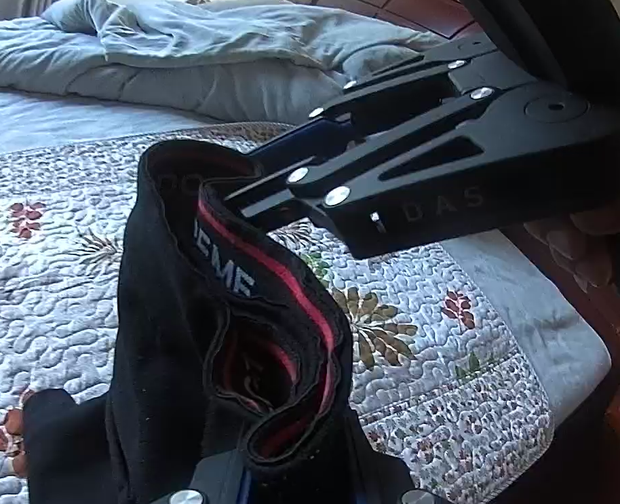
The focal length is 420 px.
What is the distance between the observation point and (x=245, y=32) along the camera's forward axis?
2.808 feet

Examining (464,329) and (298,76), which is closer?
(464,329)

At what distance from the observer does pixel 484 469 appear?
42.9 cm

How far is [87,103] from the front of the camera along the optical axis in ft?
2.737

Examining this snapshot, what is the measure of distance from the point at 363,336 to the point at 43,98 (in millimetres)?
911

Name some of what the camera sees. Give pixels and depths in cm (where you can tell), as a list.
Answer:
- pants (180,342)
- gray blanket (139,50): 82.8 cm

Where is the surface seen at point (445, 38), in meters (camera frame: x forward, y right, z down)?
(1.190, 0.439, -0.716)

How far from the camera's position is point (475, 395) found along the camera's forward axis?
0.512 m

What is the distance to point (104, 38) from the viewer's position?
0.845m

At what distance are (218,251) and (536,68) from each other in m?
0.111

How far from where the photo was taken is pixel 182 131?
784 millimetres

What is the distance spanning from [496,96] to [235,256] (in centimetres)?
9.3

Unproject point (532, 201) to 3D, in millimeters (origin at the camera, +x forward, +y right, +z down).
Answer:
(88, 52, -13)

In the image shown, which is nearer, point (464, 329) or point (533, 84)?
point (533, 84)

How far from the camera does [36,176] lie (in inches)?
22.32

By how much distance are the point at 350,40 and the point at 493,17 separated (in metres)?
1.019

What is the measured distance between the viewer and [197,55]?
827 mm

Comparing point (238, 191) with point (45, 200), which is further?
point (45, 200)
